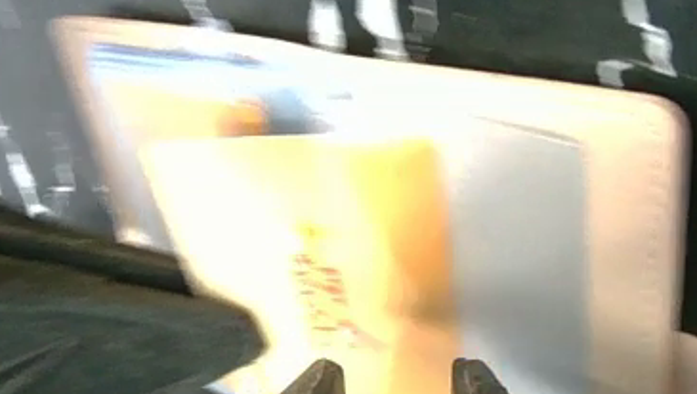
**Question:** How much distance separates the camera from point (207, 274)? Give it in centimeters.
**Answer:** approx. 18.3 centimeters

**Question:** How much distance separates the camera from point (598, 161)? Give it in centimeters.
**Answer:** approx. 12.4 centimeters

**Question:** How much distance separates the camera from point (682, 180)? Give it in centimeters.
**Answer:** approx. 11.7 centimeters

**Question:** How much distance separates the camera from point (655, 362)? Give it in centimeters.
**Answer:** approx. 13.0 centimeters

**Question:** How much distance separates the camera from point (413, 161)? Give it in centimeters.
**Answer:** approx. 14.8 centimeters

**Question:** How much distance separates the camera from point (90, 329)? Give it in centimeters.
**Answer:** approx. 16.3 centimeters

